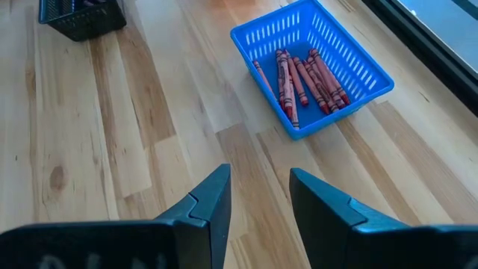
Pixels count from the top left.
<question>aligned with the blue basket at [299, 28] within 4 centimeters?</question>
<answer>no</answer>
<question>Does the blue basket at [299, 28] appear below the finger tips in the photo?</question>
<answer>no</answer>
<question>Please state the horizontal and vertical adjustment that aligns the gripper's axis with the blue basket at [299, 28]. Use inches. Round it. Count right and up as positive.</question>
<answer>[2, 3]</answer>
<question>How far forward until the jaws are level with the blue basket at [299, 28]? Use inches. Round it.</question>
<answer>10</answer>
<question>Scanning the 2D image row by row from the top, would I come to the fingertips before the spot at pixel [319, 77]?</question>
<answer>no</answer>
